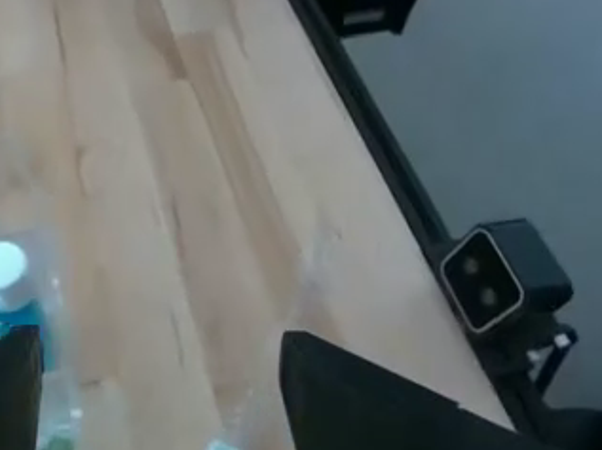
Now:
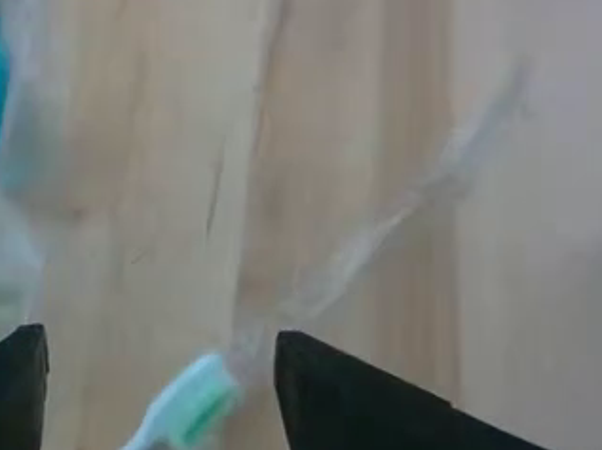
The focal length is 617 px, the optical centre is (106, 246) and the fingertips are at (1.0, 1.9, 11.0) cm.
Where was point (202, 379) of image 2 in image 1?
out of view
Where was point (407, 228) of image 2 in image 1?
[300, 318]
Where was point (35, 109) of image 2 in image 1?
[53, 318]
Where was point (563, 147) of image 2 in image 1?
[365, 245]
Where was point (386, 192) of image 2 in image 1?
[279, 301]
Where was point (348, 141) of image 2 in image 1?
[244, 276]
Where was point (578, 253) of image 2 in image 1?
[399, 305]
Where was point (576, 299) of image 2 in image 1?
[412, 331]
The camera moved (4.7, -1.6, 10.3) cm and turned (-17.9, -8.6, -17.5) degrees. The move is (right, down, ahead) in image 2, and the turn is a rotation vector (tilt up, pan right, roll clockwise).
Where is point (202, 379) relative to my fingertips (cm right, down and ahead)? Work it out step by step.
Same point in image 1: out of view, so can't triangulate
Estimated depth ≈ 20.1 cm
Right of the camera = (x - centre x) * depth / focal length = (202 - 106) * 20.1 / 617 = 3.1 cm
Down from the camera = (y - centre y) * depth / focal length = (379 - 246) * 20.1 / 617 = 4.3 cm
From the fingertips = (right, down, depth) - fingertips = (3.1, 4.3, 20.1) - (1.0, 1.9, 11.0) = (2.1, 2.4, 9.1) cm
Between the fingers? no
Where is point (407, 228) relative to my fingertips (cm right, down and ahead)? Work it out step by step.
Same point in image 1: (300, 318)
Lens distortion: small, but there's too little parallax to triangulate reliably
Estimated depth ≈ 21.6 cm
Right of the camera = (x - centre x) * depth / focal length = (407 - 106) * 21.6 / 617 = 10.5 cm
Down from the camera = (y - centre y) * depth / focal length = (228 - 246) * 21.6 / 617 = -0.6 cm
From the fingertips = (right, down, depth) - fingertips = (10.5, -0.6, 21.6) - (1.0, 1.9, 11.0) = (9.5, -2.5, 10.6) cm
Between the fingers? no
